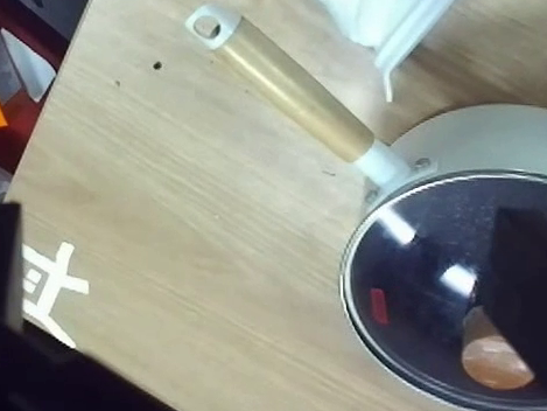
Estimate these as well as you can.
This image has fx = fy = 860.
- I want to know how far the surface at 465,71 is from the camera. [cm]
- 53.1 cm
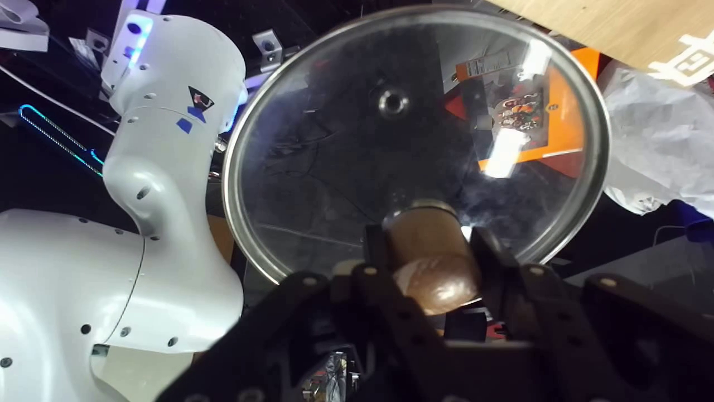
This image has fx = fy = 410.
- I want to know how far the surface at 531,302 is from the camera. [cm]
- 10.4 cm
